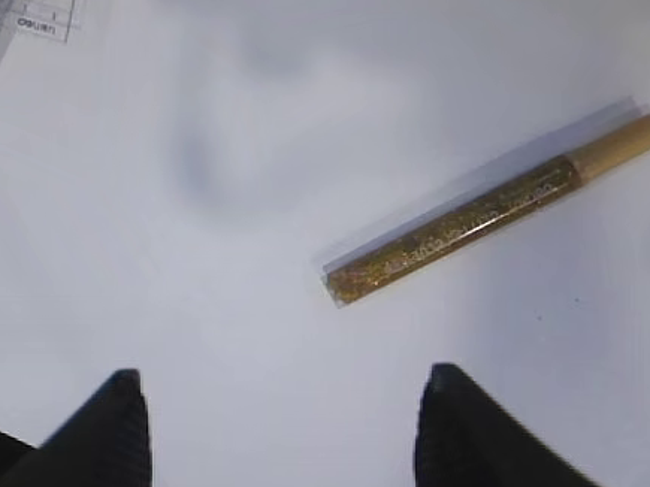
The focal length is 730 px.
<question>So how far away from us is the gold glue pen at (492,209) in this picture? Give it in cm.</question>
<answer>26.8</answer>
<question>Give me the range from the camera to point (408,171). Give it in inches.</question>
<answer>10.8</answer>
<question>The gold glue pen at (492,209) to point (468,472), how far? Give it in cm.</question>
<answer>18.3</answer>
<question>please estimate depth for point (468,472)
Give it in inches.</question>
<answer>3.7</answer>
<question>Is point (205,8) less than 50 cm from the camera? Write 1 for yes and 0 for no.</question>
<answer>1</answer>
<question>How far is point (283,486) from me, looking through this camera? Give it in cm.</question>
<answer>30.8</answer>
